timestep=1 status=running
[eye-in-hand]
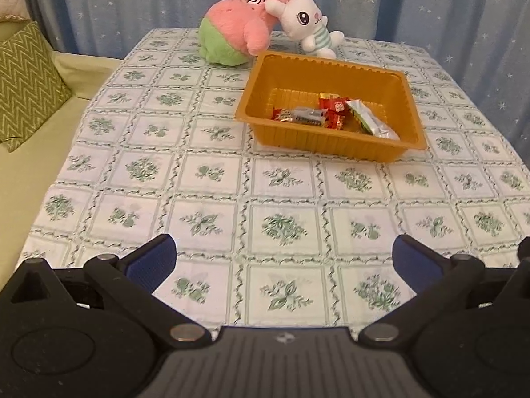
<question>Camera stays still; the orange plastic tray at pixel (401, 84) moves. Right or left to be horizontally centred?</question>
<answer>left</answer>
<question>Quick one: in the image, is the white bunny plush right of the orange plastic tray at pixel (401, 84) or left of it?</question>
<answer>left</answer>
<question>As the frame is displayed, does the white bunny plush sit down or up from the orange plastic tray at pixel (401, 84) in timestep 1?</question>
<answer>up</answer>
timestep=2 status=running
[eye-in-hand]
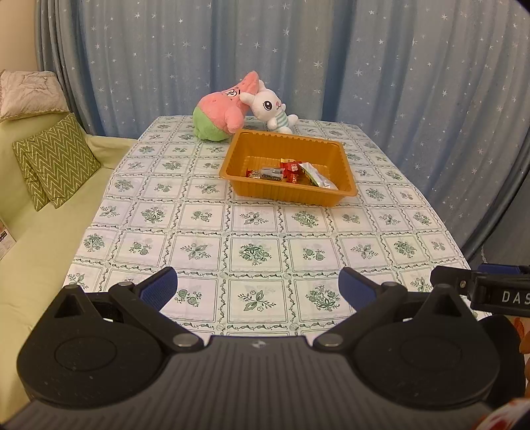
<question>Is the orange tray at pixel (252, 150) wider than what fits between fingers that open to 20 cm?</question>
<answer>yes</answer>
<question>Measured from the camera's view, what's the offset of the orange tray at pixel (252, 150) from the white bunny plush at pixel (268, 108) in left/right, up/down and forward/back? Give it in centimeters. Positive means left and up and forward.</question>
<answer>+4.1, -13.5, -4.0</answer>
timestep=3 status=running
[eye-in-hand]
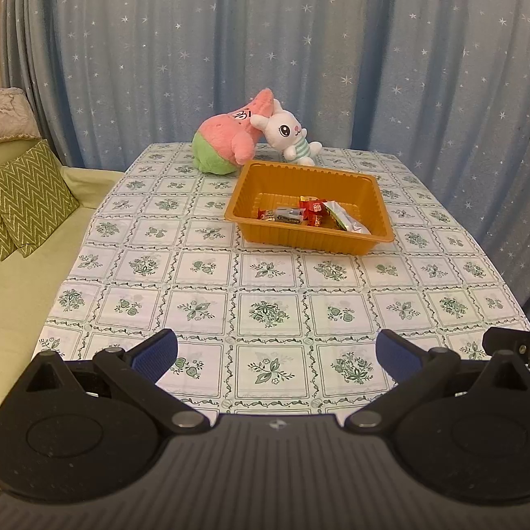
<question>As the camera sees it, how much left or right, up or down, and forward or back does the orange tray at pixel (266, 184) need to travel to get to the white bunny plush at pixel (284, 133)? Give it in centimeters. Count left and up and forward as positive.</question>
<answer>-4.0, +13.6, +4.2</answer>
